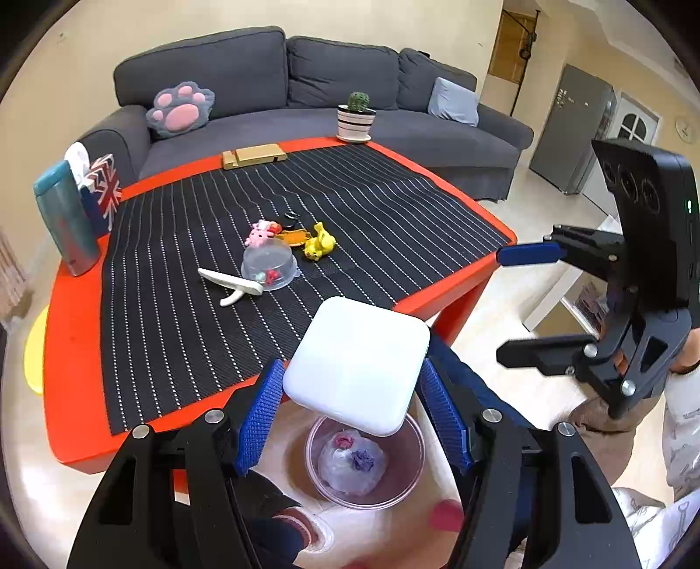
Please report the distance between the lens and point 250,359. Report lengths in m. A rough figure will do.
That's 0.21m.
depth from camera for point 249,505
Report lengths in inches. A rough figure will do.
Around 16in.
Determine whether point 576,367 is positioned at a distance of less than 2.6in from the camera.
No.
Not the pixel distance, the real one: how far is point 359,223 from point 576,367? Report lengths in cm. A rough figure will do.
Somewhere around 31cm.
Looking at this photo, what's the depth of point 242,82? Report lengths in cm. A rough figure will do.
Estimated at 81cm.
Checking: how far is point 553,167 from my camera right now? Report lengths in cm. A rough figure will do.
It's roughly 236cm from the lens.
